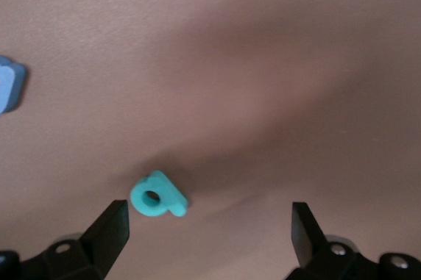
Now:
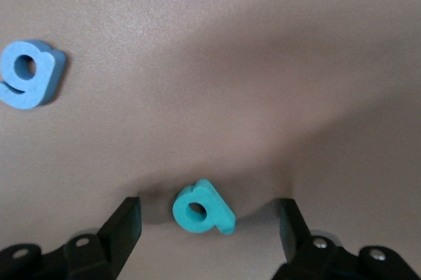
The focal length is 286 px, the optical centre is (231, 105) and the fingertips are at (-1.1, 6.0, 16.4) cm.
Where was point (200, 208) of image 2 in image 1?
[155, 195]
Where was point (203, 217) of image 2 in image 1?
[158, 203]
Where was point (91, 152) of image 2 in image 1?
[55, 151]
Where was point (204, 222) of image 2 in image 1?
[159, 207]
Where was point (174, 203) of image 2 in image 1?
[131, 191]
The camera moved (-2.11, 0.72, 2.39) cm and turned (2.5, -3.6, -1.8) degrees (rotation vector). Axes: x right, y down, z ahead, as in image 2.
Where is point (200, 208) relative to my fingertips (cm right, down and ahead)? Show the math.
In image 1: (155, 195)
Lens distortion: small
With the camera's turn undone = (155, 195) rotated by (-2.5, 3.6, 1.8) degrees = (170, 205)
Parallax in x = 170 − 200 = -30 px
Pixels from centre = 170 − 231 = -61 px
Depth = (focal length × move right − pixels from centre × move ahead) ÷ parallax = (286 × (-2.11) − (-61) × 2.39) ÷ (-30) = (-603.46 − (-145.79)) ÷ (-30) = -457.67 ÷ (-30) = 15.3 cm
Right of the camera = (x − centre x) × depth ÷ focal length = (200 − 231) × 15.3 ÷ 286 = -1.7 cm
Down from the camera = (y − centre y) × depth ÷ focal length = (208 − 105) × 15.3 ÷ 286 = 5.5 cm
Offset = (right, down, depth) − fingertips = (-1.7, 5.5, 15.3) − (-1.1, 6.0, 16.4) = (-0.6, -0.5, -1.1) cm
Would closing now pinch that exact spot? yes
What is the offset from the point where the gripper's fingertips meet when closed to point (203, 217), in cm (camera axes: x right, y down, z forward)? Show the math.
In image 1: (158, 203)
Lens distortion: small
With the camera's turn undone = (158, 203) rotated by (-2.5, 3.6, 1.8) degrees = (173, 214)
Parallax in x = 173 − 203 = -30 px
Pixels from centre = 173 − 231 = -58 px
Depth = (focal length × move right − pixels from centre × move ahead) ÷ parallax = (286 × (-2.11) − (-58) × 2.39) ÷ (-30) = (-603.46 − (-138.62)) ÷ (-30) = -464.84 ÷ (-30) = 15.5 cm
Right of the camera = (x − centre x) × depth ÷ focal length = (203 − 231) × 15.5 ÷ 286 = -1.5 cm
Down from the camera = (y − centre y) × depth ÷ focal length = (217 − 105) × 15.5 ÷ 286 = 6.1 cm
Offset = (right, down, depth) − fingertips = (-1.5, 6.1, 15.5) − (-1.1, 6.0, 16.4) = (-0.4, 0.1, -0.9) cm
Would closing now pinch that exact spot? yes
